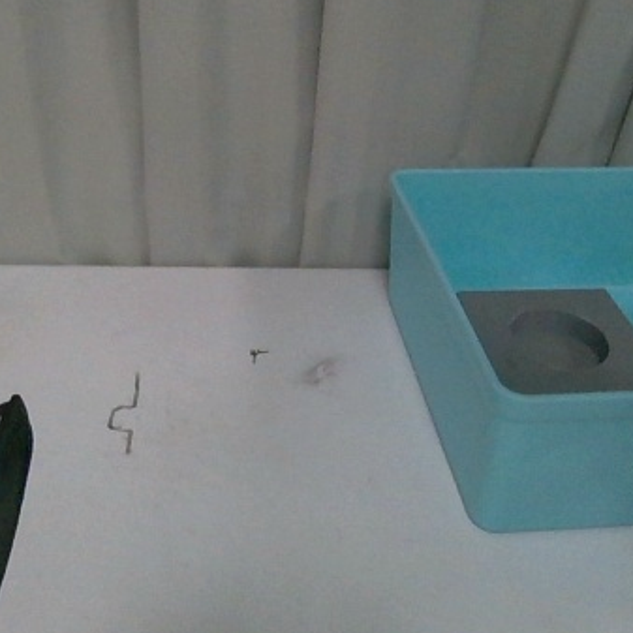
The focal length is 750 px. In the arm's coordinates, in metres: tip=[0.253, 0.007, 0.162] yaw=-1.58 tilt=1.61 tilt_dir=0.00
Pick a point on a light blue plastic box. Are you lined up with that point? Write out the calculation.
Light blue plastic box: at (536, 478)
Going straight down, the gripper lands: below the picture
Error right in the picture ≈ 0.137 m
Error up in the picture ≈ 0.192 m
Picture right, in the arm's axes = (cos(yaw), sin(yaw)) = (cos(-1.58), sin(-1.58)) = (-0.009, -1.000)
Picture up, in the arm's axes = (-sin(yaw), cos(yaw)) = (1.000, -0.009)
Move = error right · picture right + error up · picture up = 0.137 · (-0.009, -1.000) + 0.192 · (1.000, -0.009) = (0.191, -0.139) m
Goal = tip + move = (0.253, 0.007) + (0.191, -0.139) = (0.444, -0.132) m
Length of the move = √(0.191² + (-0.139)²) = 0.236 m
Lined up (within 0.02 m)? 0.236 ≥ 0.02, so no
